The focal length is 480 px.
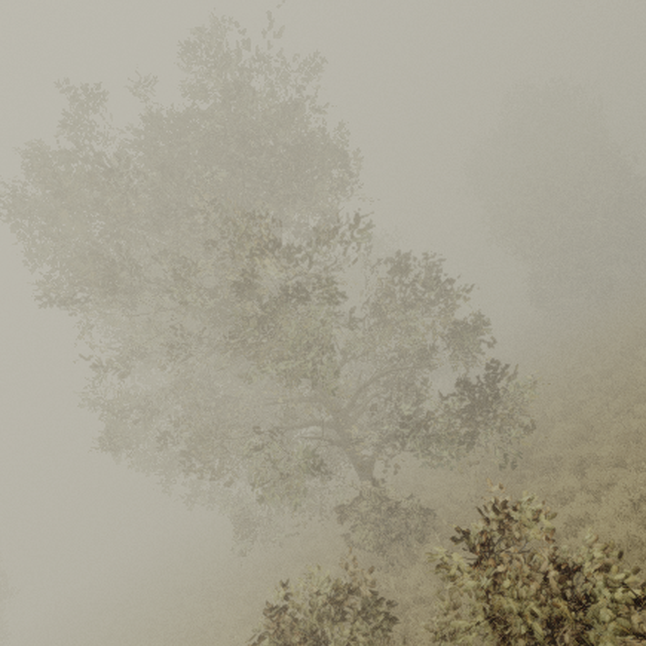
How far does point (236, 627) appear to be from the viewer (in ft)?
51.0

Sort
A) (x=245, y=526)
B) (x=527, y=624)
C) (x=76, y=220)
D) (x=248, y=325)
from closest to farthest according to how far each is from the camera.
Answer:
(x=527, y=624)
(x=248, y=325)
(x=76, y=220)
(x=245, y=526)

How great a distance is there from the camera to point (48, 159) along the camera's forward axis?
1368cm

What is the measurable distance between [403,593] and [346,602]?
16.8 feet

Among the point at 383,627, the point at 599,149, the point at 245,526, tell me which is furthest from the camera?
the point at 599,149

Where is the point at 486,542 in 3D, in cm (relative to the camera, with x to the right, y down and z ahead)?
(198, 268, 585)

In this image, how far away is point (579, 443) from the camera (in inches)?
577

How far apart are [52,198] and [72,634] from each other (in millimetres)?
31674

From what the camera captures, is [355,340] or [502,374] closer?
[502,374]

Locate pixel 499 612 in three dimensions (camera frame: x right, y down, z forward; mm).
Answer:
(2116, 3487, 5767)

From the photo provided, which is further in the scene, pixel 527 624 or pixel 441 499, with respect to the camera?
pixel 441 499

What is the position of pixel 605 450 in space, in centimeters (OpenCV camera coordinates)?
(728, 331, 1254)

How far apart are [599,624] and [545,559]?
32.5 inches

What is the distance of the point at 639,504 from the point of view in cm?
1031

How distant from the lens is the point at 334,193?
1731 centimetres

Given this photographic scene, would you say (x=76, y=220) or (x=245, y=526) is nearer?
(x=76, y=220)

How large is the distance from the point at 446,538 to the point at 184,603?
15041 mm
